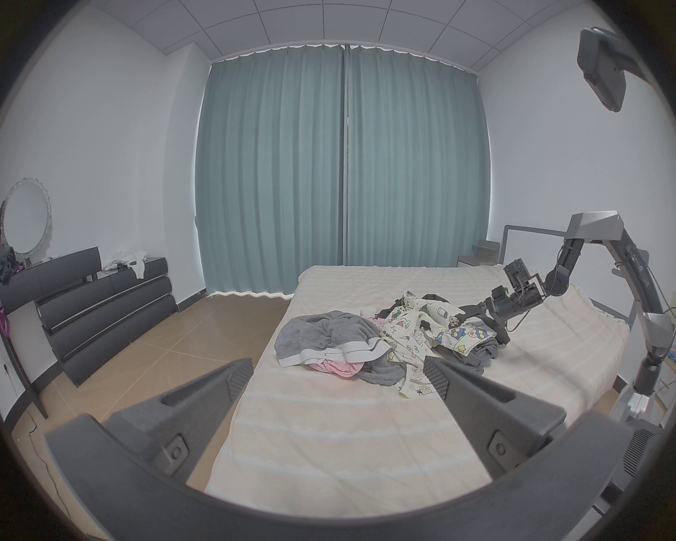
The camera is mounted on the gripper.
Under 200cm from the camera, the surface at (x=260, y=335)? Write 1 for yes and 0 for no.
1
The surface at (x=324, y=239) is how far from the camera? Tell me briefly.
177cm from the camera.
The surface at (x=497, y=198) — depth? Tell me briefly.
Depth: 154cm.
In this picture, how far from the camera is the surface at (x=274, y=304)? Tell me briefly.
The camera is 176cm from the surface at (x=274, y=304).
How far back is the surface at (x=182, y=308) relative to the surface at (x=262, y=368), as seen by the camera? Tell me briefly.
The surface at (x=182, y=308) sits 106cm further back.
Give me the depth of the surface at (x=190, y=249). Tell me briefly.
It's 159cm away.
